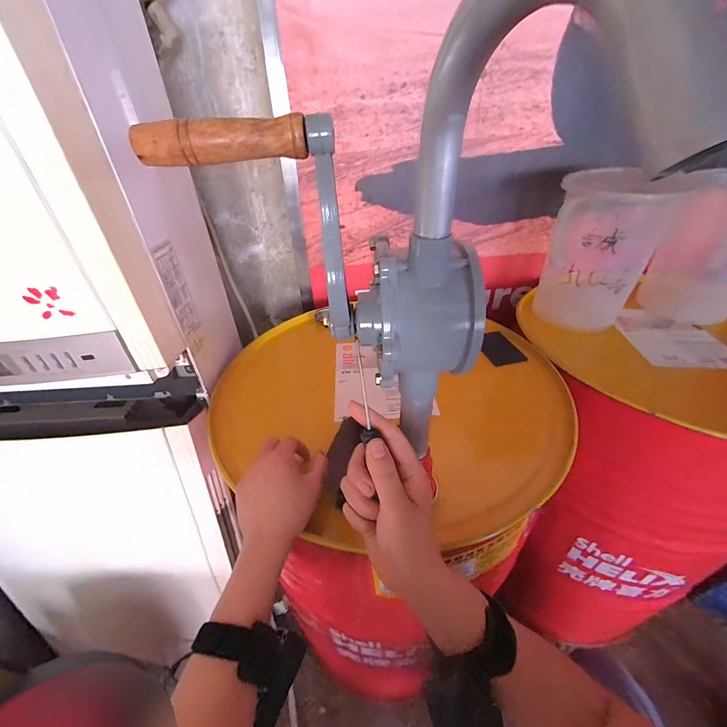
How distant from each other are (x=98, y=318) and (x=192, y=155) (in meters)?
0.323

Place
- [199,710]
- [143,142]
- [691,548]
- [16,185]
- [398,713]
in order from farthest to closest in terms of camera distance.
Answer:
[398,713] → [691,548] → [16,185] → [199,710] → [143,142]

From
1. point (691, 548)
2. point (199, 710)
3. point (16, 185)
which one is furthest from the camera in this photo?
point (691, 548)

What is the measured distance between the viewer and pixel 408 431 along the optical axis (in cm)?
32.9

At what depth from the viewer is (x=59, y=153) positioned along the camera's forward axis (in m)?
0.306

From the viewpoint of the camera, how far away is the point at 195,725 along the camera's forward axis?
225 mm

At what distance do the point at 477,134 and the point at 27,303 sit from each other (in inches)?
31.66

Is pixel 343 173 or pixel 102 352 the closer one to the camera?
pixel 102 352

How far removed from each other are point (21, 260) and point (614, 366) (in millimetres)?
870

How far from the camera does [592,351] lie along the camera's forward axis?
0.622m

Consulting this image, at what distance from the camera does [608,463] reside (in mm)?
594

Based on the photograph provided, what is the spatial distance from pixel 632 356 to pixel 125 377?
0.863m

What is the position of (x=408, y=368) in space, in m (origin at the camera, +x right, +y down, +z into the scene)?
(0.037, 0.004, 0.270)

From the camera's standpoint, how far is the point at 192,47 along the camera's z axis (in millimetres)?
574

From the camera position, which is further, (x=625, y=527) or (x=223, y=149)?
(x=625, y=527)

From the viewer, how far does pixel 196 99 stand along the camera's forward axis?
61.4cm

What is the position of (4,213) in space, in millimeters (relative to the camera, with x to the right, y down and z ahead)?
(-358, -150, 322)

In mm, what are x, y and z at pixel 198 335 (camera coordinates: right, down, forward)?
(-271, -46, 529)

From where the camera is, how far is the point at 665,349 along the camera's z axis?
2.008 ft

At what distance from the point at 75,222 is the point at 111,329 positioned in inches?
4.97

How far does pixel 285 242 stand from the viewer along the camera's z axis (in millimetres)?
795

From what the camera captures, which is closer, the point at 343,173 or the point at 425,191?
the point at 425,191

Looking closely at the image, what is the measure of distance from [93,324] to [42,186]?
0.495 feet
